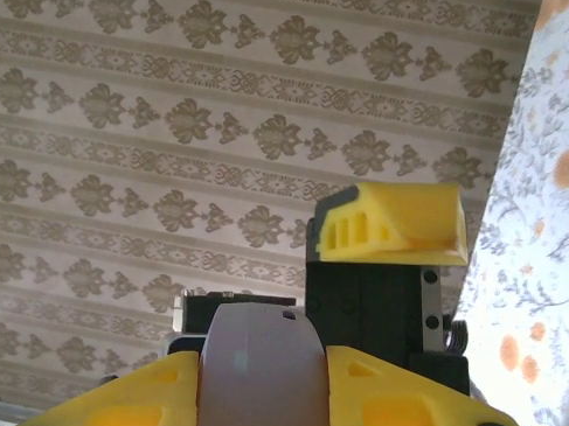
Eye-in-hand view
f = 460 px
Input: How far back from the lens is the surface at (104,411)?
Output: About 0.070m
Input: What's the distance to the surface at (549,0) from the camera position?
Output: About 0.547m
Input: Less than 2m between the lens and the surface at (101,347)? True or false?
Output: True
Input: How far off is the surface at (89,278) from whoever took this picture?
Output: About 0.732m
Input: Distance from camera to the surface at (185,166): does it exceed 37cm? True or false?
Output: True
